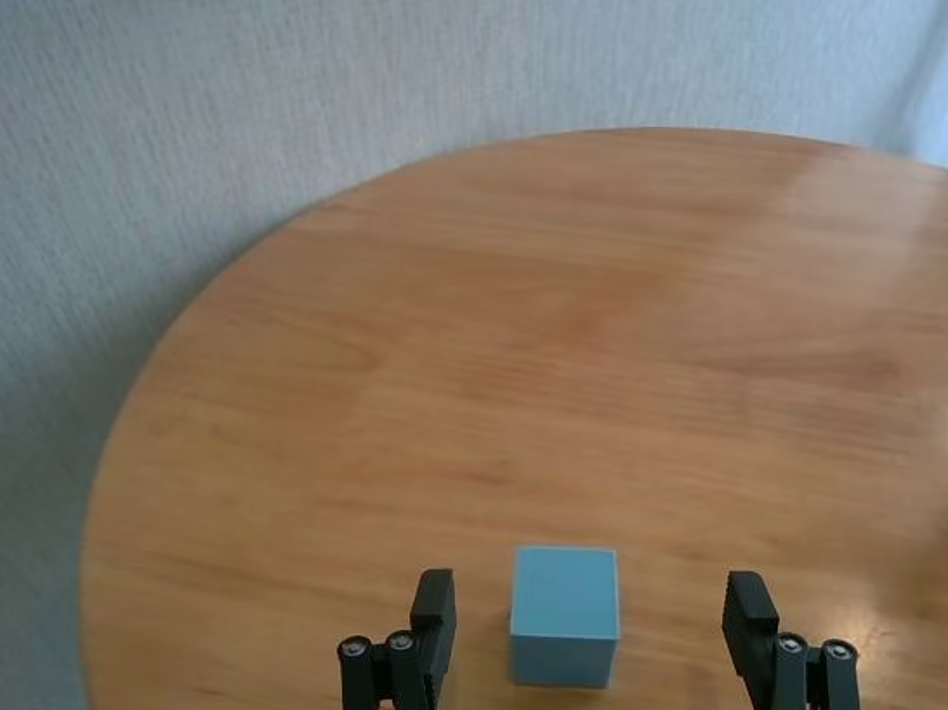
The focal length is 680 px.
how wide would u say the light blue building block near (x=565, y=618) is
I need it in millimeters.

roughly 30 millimeters

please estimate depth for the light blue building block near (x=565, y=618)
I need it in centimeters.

About 19.1 centimeters.

